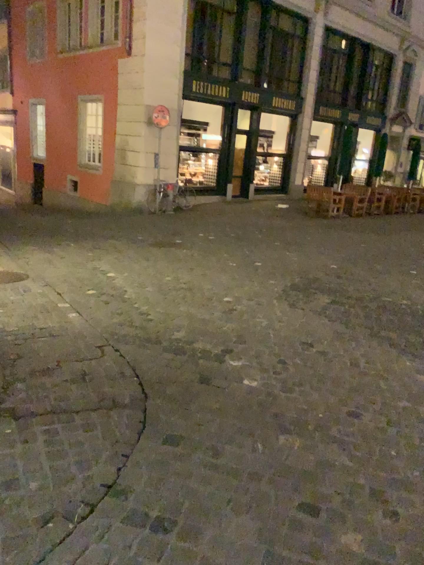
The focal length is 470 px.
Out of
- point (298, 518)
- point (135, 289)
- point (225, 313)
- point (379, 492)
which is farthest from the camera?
point (135, 289)

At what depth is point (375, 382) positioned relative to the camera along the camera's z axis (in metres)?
3.01

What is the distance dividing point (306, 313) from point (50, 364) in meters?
2.39

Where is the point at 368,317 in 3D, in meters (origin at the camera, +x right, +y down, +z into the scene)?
(1.45, 0.38, 4.33)

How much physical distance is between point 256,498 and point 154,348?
1620 millimetres

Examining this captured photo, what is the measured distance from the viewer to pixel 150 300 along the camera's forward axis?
4.51 m

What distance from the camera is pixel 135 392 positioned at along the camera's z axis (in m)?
2.67

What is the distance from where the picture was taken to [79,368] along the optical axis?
290cm

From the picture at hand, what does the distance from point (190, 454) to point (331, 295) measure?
10.5 ft

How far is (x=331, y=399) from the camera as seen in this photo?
9.01ft

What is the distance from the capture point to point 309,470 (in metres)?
2.08

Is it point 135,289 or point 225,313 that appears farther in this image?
point 135,289

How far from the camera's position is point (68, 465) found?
1.99 meters

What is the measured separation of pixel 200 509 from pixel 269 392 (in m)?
1.08

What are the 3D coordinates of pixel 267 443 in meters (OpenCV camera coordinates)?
(0.27, 0.81, 2.26)

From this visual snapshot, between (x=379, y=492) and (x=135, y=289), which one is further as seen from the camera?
(x=135, y=289)

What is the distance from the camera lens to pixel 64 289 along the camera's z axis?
4660 mm

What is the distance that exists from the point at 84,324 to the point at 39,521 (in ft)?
6.99

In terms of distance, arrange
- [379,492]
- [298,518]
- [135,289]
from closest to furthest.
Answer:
1. [298,518]
2. [379,492]
3. [135,289]

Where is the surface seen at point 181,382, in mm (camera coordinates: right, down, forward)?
(-183, 642, 2854)

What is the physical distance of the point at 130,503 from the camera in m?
1.81

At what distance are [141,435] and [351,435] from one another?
1.06 meters
